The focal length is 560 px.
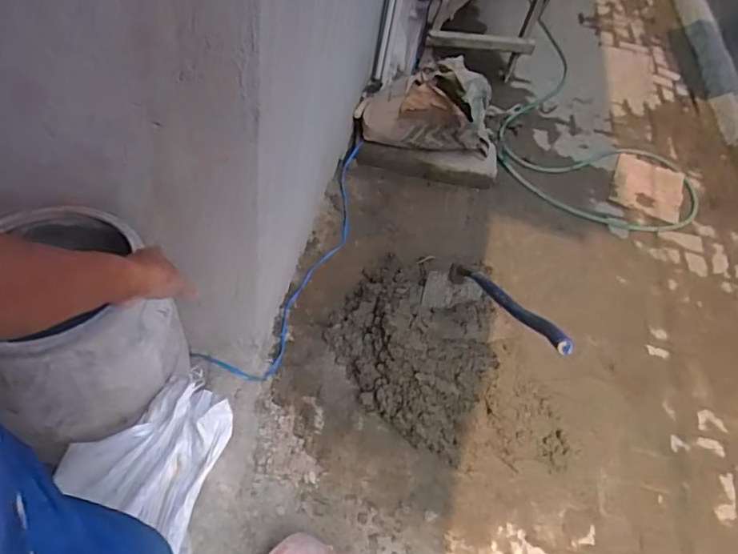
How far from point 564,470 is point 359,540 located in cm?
55.1

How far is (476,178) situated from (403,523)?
112.8 cm

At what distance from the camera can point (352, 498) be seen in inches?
53.38

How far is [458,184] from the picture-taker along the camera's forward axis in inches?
76.69

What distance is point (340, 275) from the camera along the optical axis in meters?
1.773

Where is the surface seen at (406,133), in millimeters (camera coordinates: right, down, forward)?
(120, -465, 1811)

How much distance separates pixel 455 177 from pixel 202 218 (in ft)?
3.524

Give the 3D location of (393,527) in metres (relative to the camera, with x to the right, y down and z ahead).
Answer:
(0.058, 0.598, 1.338)

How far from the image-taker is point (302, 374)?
1503 millimetres

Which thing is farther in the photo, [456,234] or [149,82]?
[456,234]

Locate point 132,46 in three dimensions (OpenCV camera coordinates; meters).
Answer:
(-0.348, -0.339, 0.823)

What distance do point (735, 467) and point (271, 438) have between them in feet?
3.933

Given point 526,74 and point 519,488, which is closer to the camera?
point 519,488

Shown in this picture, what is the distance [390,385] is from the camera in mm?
1454

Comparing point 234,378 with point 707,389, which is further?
point 707,389

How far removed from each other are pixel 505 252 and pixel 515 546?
861 mm

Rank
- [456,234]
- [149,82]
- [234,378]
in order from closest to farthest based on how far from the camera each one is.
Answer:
[149,82]
[234,378]
[456,234]

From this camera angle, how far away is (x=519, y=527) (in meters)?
1.356

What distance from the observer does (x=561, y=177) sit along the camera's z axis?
1.937m

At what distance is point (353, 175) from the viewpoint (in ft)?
6.366

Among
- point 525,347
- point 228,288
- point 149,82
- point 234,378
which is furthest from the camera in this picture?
point 525,347

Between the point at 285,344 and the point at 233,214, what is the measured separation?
1.843ft

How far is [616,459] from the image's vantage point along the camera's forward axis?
4.817 ft
